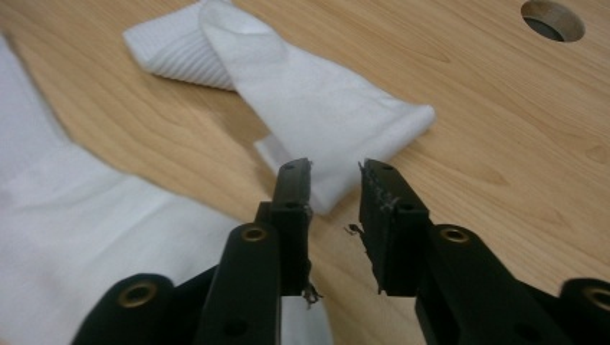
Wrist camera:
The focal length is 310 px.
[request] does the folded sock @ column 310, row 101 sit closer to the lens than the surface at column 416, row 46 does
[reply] Yep.
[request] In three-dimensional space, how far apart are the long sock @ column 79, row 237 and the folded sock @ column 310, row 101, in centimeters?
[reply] 12.5 cm.
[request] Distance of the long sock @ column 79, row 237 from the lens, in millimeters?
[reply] 139 mm.
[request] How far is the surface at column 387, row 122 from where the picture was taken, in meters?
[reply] 0.162 m.
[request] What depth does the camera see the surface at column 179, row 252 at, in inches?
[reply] 5.6 in.
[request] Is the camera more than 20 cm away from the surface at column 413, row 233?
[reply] Nope.
